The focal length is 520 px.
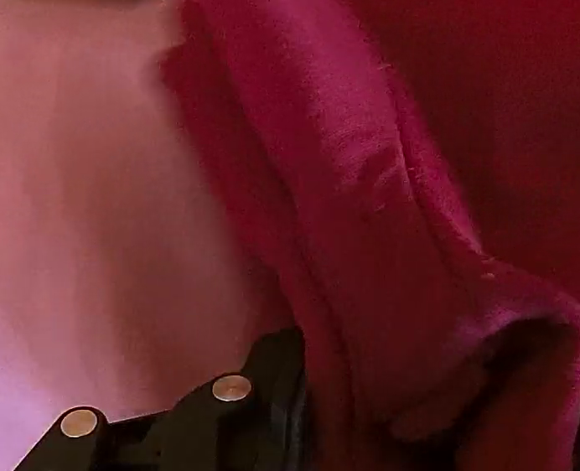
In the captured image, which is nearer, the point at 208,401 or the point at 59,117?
the point at 208,401

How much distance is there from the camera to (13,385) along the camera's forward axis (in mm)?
157

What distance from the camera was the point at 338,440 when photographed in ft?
0.281

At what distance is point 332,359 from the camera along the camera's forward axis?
0.093 meters

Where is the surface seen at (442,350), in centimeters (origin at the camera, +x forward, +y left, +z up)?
(7.9, -2.4, -1.9)

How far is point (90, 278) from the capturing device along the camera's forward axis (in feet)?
0.632

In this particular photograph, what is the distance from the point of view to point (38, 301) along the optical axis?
0.179 metres

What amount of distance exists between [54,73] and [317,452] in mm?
237

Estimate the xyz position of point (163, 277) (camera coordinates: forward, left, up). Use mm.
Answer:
(202, 51, -18)

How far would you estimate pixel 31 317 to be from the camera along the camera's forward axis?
174 millimetres

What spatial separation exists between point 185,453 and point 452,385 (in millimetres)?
44

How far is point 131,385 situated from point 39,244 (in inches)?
2.63

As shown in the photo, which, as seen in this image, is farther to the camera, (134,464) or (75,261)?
(75,261)

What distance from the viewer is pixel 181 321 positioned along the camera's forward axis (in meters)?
0.194

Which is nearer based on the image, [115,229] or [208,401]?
[208,401]

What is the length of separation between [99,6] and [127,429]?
288 mm

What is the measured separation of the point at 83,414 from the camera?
8.2 centimetres

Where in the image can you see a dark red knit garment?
(496, 73)
